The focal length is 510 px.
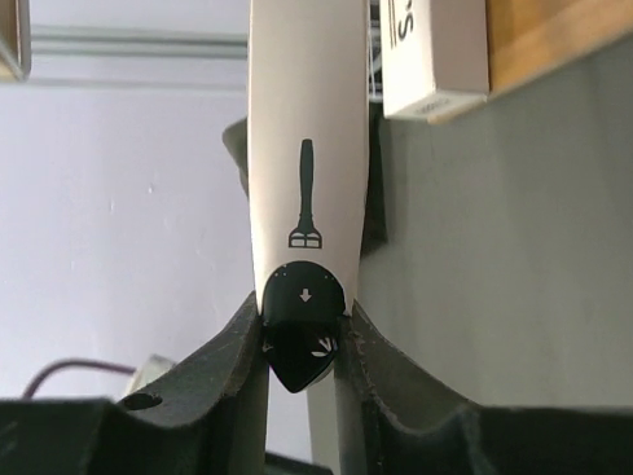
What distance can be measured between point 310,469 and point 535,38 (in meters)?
0.386

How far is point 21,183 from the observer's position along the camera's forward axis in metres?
0.704

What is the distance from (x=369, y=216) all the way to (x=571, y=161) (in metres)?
0.216

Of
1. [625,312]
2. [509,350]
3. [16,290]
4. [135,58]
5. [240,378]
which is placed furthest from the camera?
[135,58]

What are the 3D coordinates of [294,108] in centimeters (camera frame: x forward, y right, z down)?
(12.9, -0.6, -3.3)

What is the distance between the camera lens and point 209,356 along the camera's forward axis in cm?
9.5

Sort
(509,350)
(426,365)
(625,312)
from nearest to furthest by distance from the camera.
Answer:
1. (625,312)
2. (509,350)
3. (426,365)

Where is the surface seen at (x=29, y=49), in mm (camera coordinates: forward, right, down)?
(243, -140, -91)

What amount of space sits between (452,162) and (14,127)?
0.649m

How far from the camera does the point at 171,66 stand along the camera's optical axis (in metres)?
0.765

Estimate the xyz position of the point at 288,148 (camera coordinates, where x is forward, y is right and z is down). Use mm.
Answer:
(129, -7, -23)

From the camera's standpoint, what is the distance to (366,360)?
0.093 m

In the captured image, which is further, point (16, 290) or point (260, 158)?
point (16, 290)

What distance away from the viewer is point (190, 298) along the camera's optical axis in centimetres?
75.9

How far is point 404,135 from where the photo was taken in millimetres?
375

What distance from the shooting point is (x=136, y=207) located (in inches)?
29.30

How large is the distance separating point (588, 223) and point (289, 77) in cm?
15.5

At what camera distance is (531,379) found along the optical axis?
258mm

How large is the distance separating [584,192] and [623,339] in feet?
0.206

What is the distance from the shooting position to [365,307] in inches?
18.73

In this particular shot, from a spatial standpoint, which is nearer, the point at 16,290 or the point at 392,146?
the point at 392,146

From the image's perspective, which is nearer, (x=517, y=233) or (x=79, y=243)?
(x=517, y=233)

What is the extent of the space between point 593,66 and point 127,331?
0.686 m
